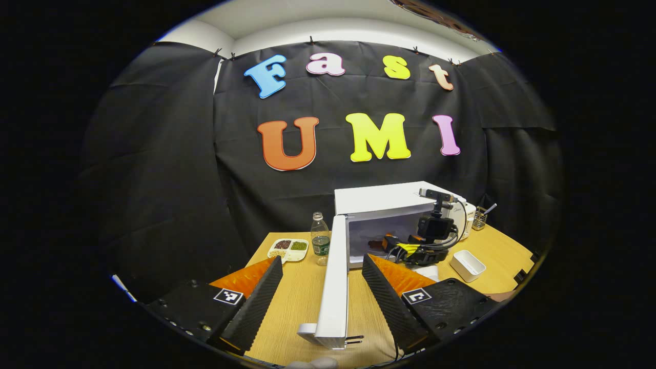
1. camera to the spot at pixel (370, 243) distance pls
(in centimeters)
Approximately 52.5 cm
2. Can you tell how far the spot at pixel (367, 234) is from the camera (centimeters)?
Approximately 59.1 cm
3. is the spot at pixel (433, 138) nearer to camera compared to the spot at pixel (189, 197)
Return a boolean.
False
4. Please tell me the depth of the spot at pixel (217, 149) as seen from the camera. (in centimeters)
Approximately 67.1 cm
